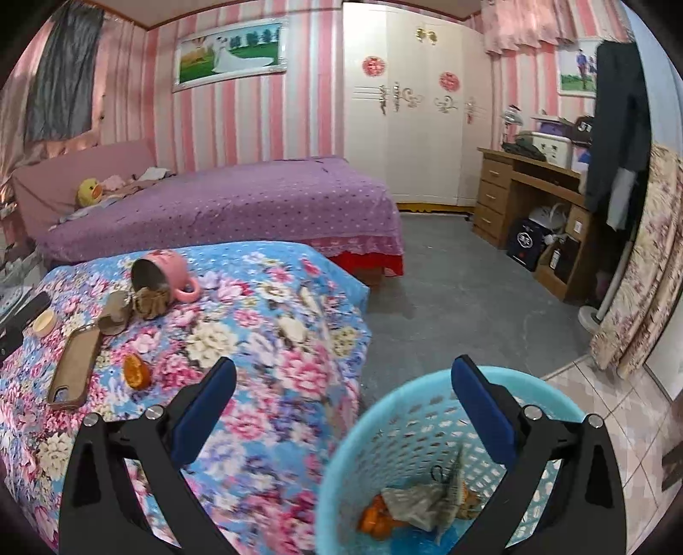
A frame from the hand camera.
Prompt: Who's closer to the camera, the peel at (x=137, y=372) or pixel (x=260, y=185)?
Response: The peel at (x=137, y=372)

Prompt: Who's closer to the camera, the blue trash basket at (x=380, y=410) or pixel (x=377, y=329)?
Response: The blue trash basket at (x=380, y=410)

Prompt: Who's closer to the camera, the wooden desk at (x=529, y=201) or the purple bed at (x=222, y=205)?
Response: The purple bed

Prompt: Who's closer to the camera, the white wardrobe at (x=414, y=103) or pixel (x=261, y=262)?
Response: Pixel (x=261, y=262)

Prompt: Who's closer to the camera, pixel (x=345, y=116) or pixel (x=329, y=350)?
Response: Pixel (x=329, y=350)

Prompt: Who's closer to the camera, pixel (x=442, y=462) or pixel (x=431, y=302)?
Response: Pixel (x=442, y=462)

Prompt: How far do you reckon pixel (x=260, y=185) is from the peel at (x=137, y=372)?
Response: 1078 millimetres

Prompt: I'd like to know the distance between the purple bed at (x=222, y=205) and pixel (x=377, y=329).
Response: 789 millimetres

